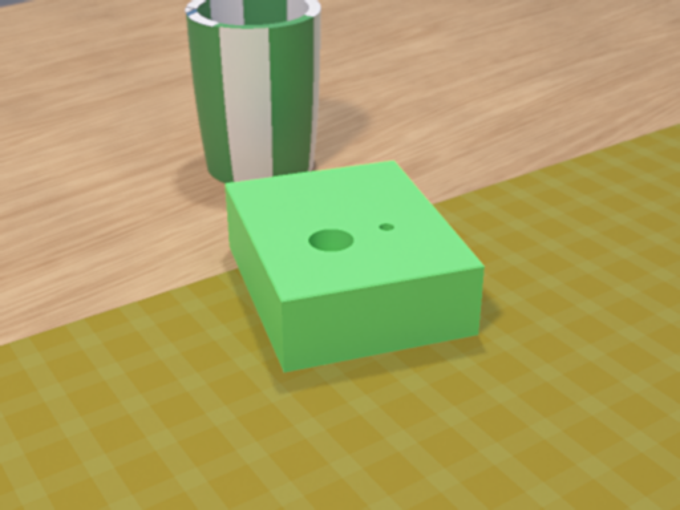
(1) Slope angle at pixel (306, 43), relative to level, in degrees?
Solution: 89°
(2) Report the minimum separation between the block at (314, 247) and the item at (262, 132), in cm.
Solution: 4.3 centimetres
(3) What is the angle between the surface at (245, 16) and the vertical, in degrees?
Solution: 1°
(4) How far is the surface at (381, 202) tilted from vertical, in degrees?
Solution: 90°
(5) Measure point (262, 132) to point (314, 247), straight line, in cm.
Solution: 8.8 centimetres
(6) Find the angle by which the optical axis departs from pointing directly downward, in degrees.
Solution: 59°
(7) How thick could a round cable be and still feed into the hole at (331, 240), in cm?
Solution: 1.5 centimetres
